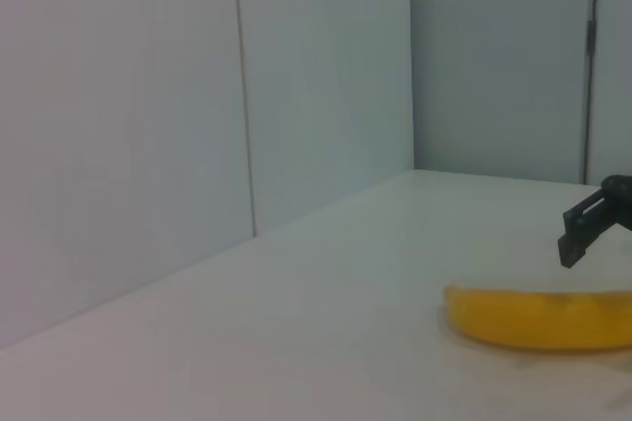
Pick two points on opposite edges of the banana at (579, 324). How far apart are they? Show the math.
True size ≈ 3.6 cm
Opposite edges: (579, 350), (580, 293)
Apparent size = √((580 - 579)² + (350 - 293)²) = 57 px
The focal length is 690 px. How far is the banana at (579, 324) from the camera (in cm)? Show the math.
Distance from the camera = focal length · true size / apparent size = 690 · 3.6 / 57 = 43.6 cm
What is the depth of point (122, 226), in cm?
56.5
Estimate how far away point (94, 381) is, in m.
0.438
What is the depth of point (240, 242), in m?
0.697
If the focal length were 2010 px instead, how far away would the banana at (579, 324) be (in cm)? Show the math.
Distance from the camera = focal length · true size / apparent size = 2010 · 3.6 / 57 = 126.9 cm
